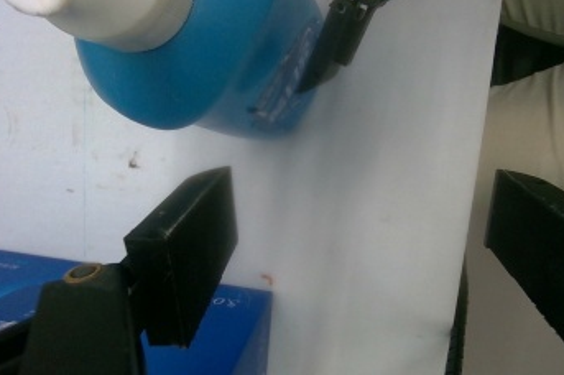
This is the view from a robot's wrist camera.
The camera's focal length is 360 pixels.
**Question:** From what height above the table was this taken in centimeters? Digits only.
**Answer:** 26.2

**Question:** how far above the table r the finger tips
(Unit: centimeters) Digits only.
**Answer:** 15.0

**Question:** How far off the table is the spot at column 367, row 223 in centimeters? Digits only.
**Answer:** 0.0

